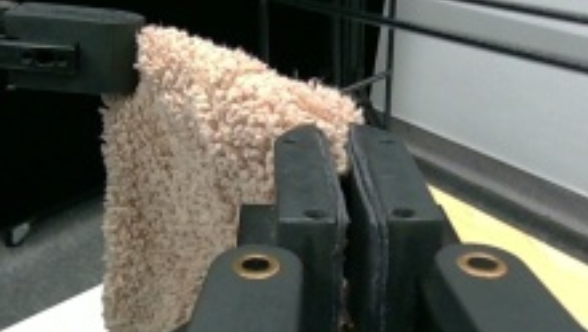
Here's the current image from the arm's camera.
Input: how far the spot at (301,166) from the spot at (30,59)
A) 206 mm
B) 364 mm
C) 66 mm
D) 116 mm
Output: D
Input: how far the spot at (368,189) from the spot at (341,54)
A) 1492 mm
B) 2911 mm
Output: A
Input: how far the spot at (493,96) from the spot at (299,216)
A) 2479 mm
B) 1618 mm
Output: B
Input: How far does the camera sit from the spot at (30,59)?
A) 50 mm
B) 170 mm
C) 92 mm
Output: B
Input: How far away from the viewer does the spot at (493,96) sit?
A) 2417 mm
B) 1588 mm
C) 1044 mm
Output: B
Input: is the spot at (301,166) nearer to camera compared to the spot at (341,54)
A) Yes
B) No
Output: A
Input: Tell me how far into the scene the spot at (301,171) sits, measured from the camera.
A) 64 mm
B) 92 mm
C) 133 mm
D) 191 mm
Output: B
